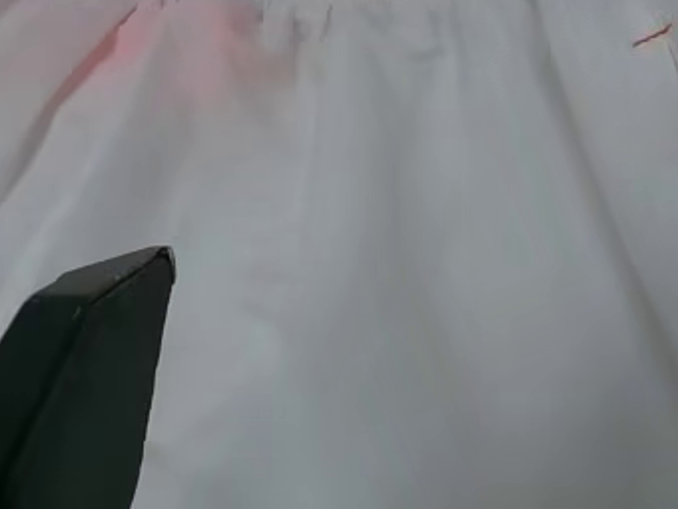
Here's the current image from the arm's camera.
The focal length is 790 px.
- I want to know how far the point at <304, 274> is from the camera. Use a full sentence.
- The z-distance from the camera to the point at <304, 274> is 7.4 inches.
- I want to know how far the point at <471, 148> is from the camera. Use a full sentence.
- The z-distance from the camera to the point at <471, 148> is 7.8 inches.
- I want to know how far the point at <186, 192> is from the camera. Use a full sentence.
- The z-distance from the camera to the point at <186, 192> is 8.3 inches.
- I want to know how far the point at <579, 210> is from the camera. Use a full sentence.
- The z-distance from the camera to the point at <579, 210> is 7.2 inches.
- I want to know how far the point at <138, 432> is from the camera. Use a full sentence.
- The z-distance from the camera to the point at <138, 432> is 3.6 inches.
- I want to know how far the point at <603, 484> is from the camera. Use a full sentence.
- The z-distance from the camera to the point at <603, 484> is 5.9 inches.
